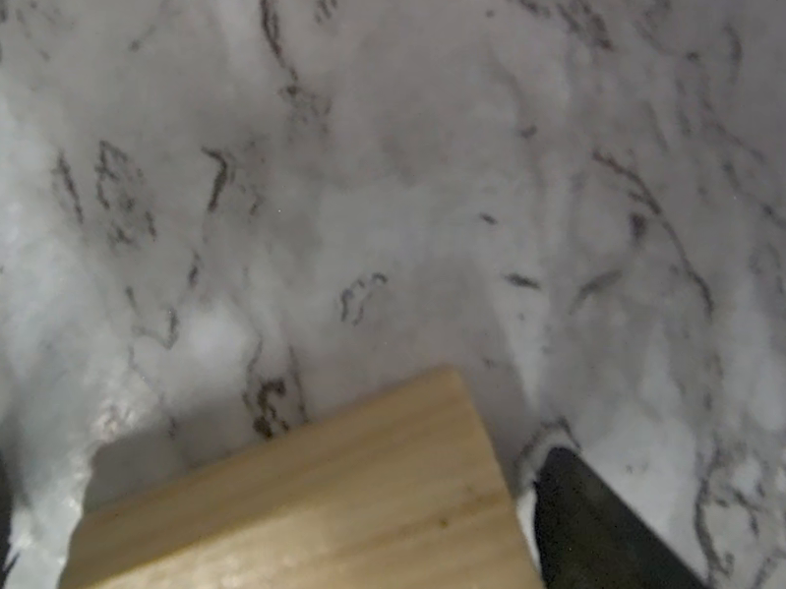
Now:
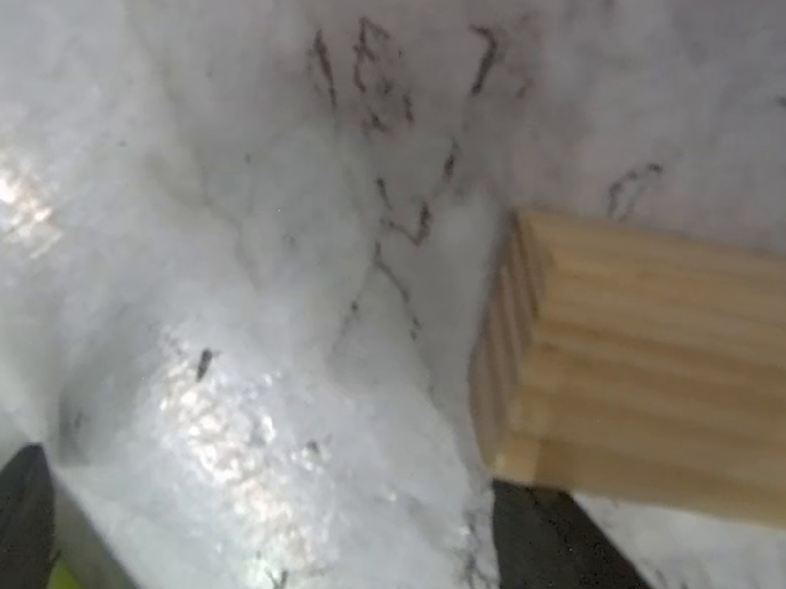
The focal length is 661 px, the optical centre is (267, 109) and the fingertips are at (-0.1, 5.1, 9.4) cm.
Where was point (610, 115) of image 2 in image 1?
[335, 229]
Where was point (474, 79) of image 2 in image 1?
[209, 196]
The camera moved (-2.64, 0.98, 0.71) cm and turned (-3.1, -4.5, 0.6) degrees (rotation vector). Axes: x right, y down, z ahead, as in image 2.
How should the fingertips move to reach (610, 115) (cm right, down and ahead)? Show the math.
In image 1: (335, 229)
Lens distortion: small
Without the rotation = (335, 229) rotated by (3.1, 4.5, -0.6) degrees = (388, 193)
Disparity in x = 388 - 610 = -222 px
Pixels from centre = 388 - 267 = 121 px
Depth = (focal length * move right - pixels from centre * move ahead) / disparity = (661 * (-2.64) - 121 * 0.71) / (-222) = (-1745.04 - 85.91) / (-222) = -1830.95 / (-222) = 8.2 cm
Right of the camera = (x - centre x) * depth / focal length = (610 - 267) * 8.2 / 661 = 4.3 cm
Down from the camera = (y - centre y) * depth / focal length = (115 - 109) * 8.2 / 661 = 0.1 cm
Offset = (right, down, depth) - fingertips = (4.3, 0.1, 8.2) - (-0.1, 5.1, 9.4) = (4.4, -5.0, -1.2) cm
If I closed now, would that point be between the fingertips? no
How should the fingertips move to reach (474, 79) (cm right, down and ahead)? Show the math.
In image 1: (209, 196)
Lens distortion: small
Without the rotation = (209, 196) rotated by (3.1, 4.5, -0.6) degrees = (262, 160)
Disparity in x = 262 - 474 = -212 px
Pixels from centre = 262 - 267 = -5 px
Depth = (focal length * move right - pixels from centre * move ahead) / disparity = (661 * (-2.64) - (-5) * 0.71) / (-212) = (-1745.04 - (-3.55)) / (-212) = -1741.49 / (-212) = 8.2 cm
Right of the camera = (x - centre x) * depth / focal length = (474 - 267) * 8.2 / 661 = 2.6 cm
Down from the camera = (y - centre y) * depth / focal length = (79 - 109) * 8.2 / 661 = -0.4 cm
Offset = (right, down, depth) - fingertips = (2.6, -0.4, 8.2) - (-0.1, 5.1, 9.4) = (2.7, -5.5, -1.2) cm
If I closed now, would that point be between the fingertips? no
